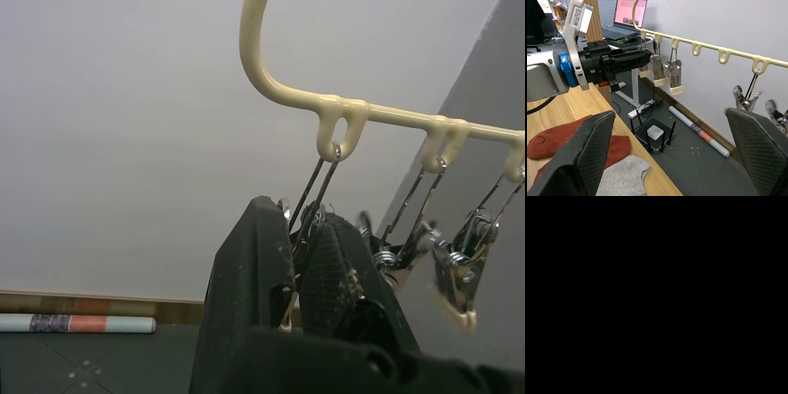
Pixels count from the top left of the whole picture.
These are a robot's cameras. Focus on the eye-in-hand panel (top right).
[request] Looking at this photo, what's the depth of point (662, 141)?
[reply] 110.7 cm
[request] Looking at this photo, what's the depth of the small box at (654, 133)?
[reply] 117.5 cm
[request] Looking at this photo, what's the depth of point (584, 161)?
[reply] 6.4 cm
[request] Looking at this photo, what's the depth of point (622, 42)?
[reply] 108.1 cm
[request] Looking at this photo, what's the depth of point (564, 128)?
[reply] 38.8 cm
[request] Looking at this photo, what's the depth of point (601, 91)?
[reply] 57.0 cm
